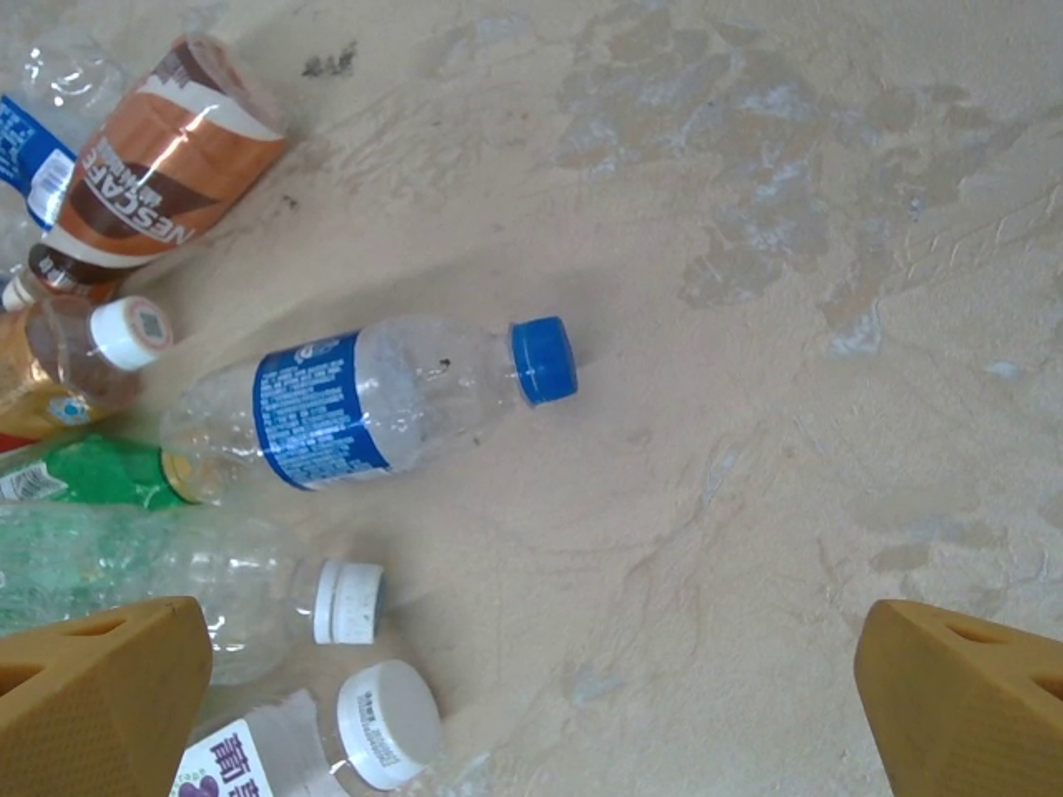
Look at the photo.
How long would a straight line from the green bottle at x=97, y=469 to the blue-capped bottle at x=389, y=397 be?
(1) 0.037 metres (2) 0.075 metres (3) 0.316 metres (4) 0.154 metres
4
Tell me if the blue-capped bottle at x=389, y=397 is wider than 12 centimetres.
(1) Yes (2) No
2
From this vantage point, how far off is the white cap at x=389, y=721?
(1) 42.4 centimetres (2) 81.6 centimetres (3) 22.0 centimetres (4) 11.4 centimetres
3
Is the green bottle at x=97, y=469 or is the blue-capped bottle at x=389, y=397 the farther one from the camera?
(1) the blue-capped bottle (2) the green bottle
2
